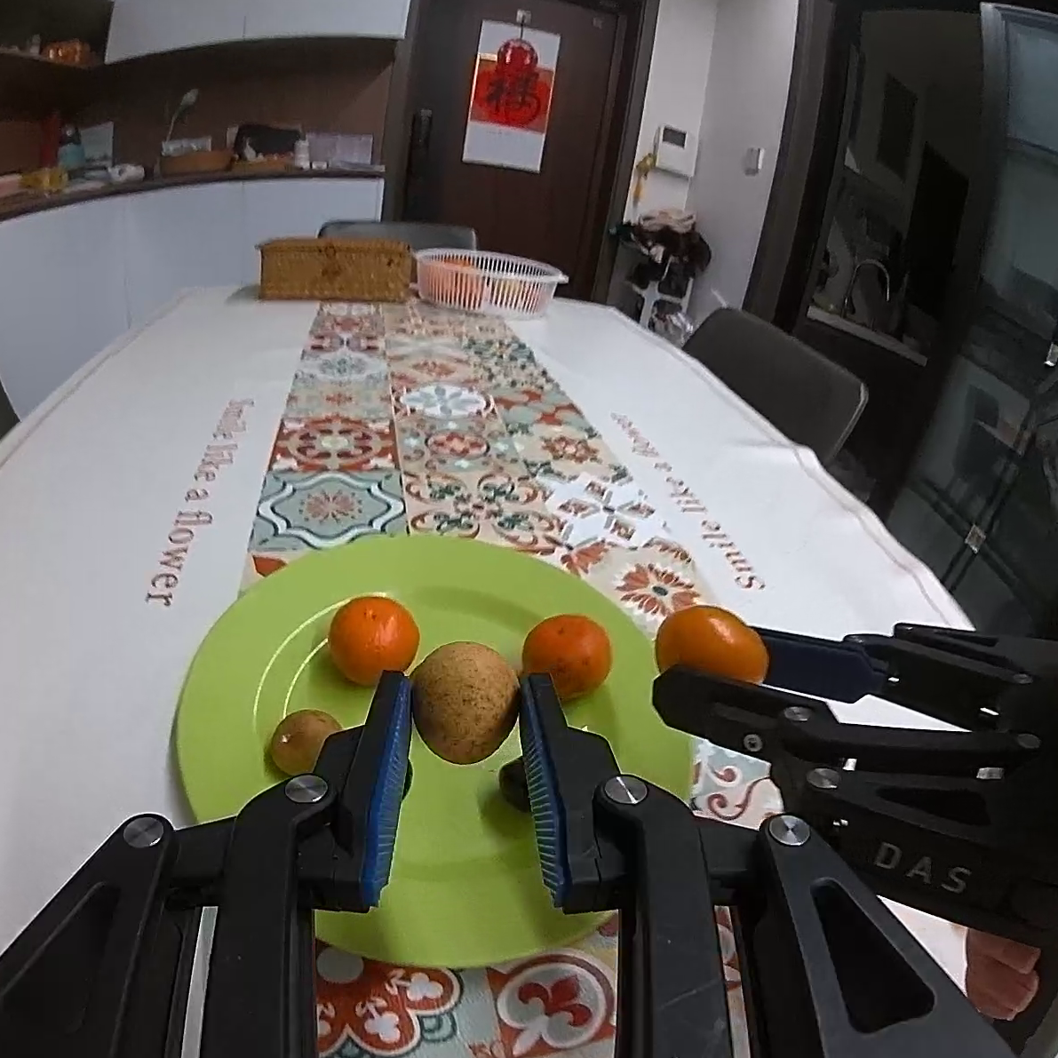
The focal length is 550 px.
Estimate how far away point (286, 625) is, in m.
0.244
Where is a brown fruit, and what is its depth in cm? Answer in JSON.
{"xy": [463, 684], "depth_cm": 10.8}
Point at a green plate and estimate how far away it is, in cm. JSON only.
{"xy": [463, 901], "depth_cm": 15.6}
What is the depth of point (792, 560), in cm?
37.1
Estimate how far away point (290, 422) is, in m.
0.444
